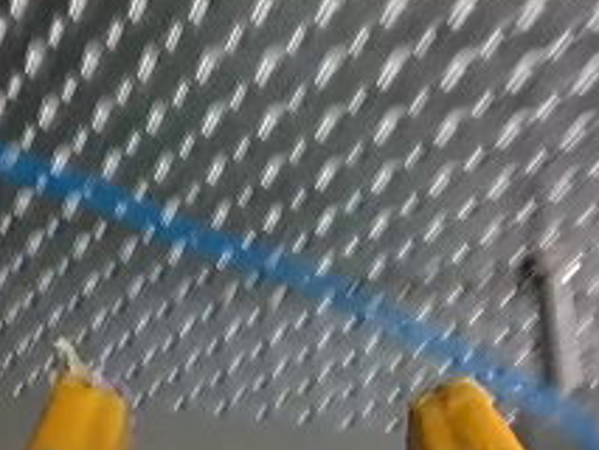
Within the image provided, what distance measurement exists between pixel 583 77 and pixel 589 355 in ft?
0.398

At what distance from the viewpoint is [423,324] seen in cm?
33.9

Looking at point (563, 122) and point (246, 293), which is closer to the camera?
point (563, 122)

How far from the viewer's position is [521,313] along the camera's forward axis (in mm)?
329

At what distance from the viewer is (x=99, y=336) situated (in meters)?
0.368

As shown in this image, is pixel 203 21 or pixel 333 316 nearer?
pixel 203 21

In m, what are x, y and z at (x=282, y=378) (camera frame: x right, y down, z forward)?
(-0.007, 0.067, 0.369)

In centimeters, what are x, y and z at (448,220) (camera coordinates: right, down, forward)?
(5.3, -0.1, 30.6)

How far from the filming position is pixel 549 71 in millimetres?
268

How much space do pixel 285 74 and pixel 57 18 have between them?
0.251 feet

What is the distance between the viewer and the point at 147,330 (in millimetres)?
362

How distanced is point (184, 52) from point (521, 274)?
14.6 cm

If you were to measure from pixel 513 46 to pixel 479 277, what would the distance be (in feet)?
0.304

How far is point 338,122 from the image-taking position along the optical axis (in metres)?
0.286

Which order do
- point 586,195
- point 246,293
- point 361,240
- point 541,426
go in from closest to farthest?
point 541,426
point 586,195
point 361,240
point 246,293

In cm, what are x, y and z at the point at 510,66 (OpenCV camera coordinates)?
(6.5, -4.9, 26.9)

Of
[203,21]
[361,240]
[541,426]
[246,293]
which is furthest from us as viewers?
[246,293]

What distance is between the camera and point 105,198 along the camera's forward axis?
321mm

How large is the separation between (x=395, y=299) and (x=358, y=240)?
3.2 centimetres

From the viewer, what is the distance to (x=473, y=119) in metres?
0.281

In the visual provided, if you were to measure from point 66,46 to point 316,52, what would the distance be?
8.4 cm

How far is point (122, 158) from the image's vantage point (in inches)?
12.13

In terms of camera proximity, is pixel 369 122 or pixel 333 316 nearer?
pixel 369 122
